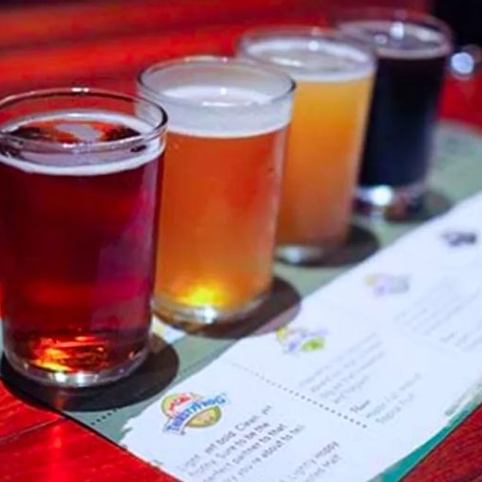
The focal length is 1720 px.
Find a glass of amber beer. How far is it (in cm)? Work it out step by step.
Pixel: (73, 231)
Edges: (73, 87), (76, 386)
Apparent size = √((76 − 73)² + (386 − 87)²) = 299 px
Actual size ≈ 10.3 cm
Distance from the camera = focal length × actual size ÷ apparent size = 1720 × 10.3 ÷ 299 = 59.3 cm
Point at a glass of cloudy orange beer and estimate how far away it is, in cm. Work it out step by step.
Pixel: (217, 184)
Edges: (209, 321), (225, 58)
Apparent size = √((225 − 209)² + (321 − 58)²) = 263 px
Actual size ≈ 10.0 cm
Distance from the camera = focal length × actual size ÷ apparent size = 1720 × 10.0 ÷ 263 = 65.4 cm
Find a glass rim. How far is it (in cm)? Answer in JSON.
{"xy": [78, 145], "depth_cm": 57.1}
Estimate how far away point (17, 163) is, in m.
0.574
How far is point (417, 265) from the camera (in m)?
0.723
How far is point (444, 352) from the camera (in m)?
0.647
